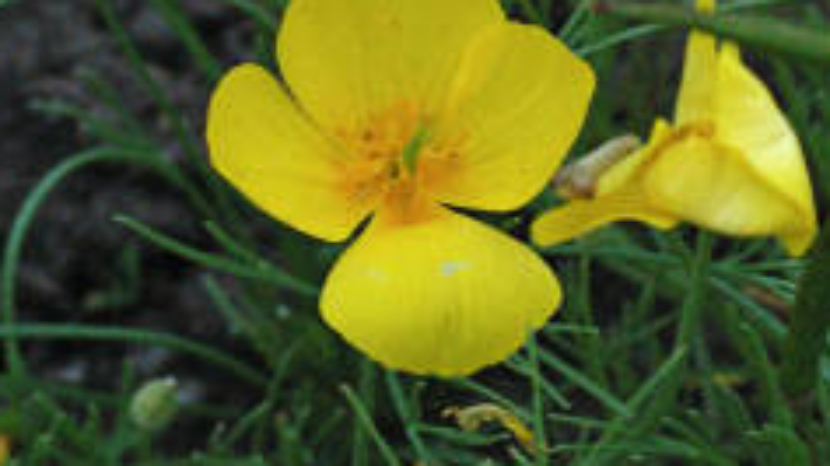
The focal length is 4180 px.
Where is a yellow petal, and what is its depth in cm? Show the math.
Position in the image: (439, 296)
Edge pixels: (320, 299), (558, 296)
Apparent span = sqrt((558 - 320)^2 + (299 - 296)^2) = 238 px
Actual span: about 2.0 cm
Distance = focal length * actual span / apparent span = 4180 * 2.0 / 238 = 35.1 cm
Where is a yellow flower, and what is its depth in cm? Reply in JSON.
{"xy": [407, 152], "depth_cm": 37.6}
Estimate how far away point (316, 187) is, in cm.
38.5
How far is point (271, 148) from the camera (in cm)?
38.4
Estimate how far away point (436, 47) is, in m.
0.39
